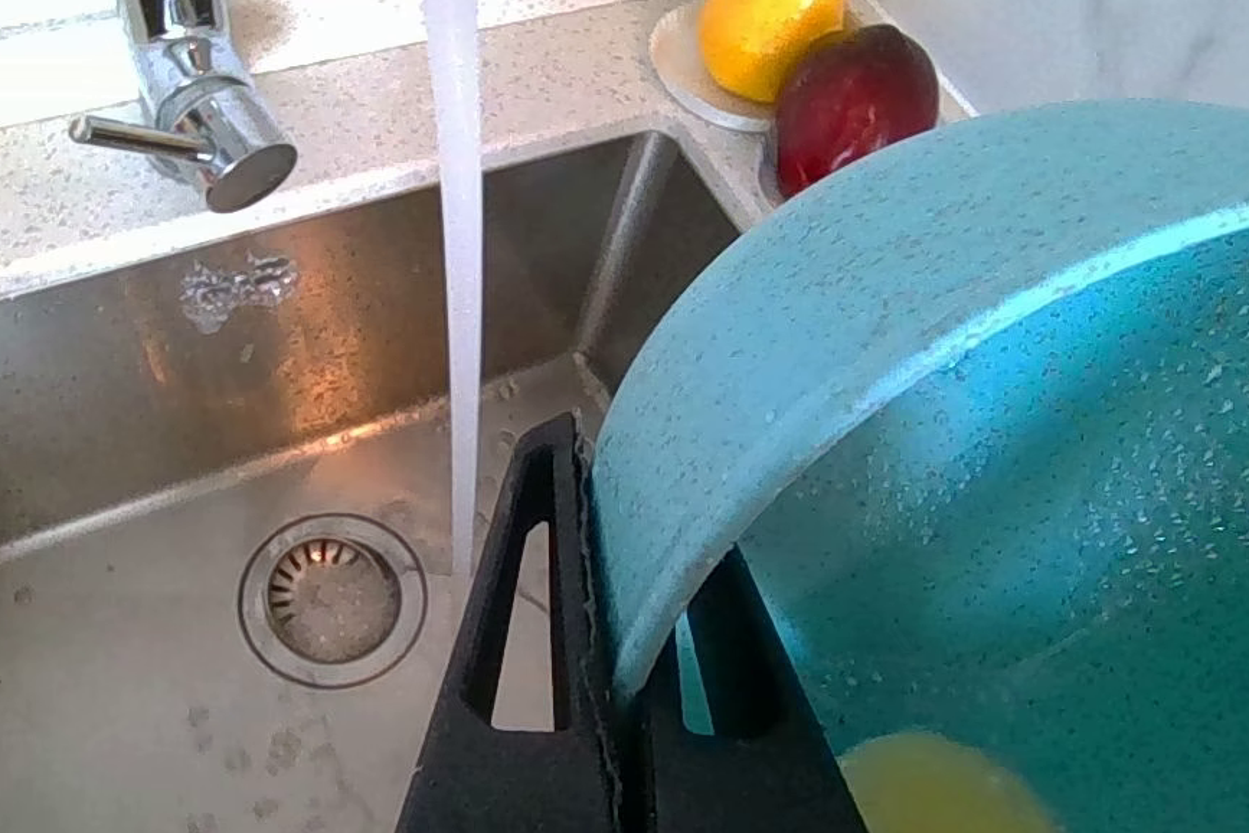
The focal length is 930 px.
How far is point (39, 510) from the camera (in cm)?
56.1
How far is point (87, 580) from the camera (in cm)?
57.5
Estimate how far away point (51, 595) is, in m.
0.57
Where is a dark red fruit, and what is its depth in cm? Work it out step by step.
Location: (859, 98)
Edge pixels: (773, 133), (928, 57)
Size in pixels = √((928 − 773)² + (133 − 57)²) = 173 px
Actual size ≈ 8.4 cm
Depth = focal length × actual size / size in pixels = 930 × 8.4 / 173 = 45.2 cm
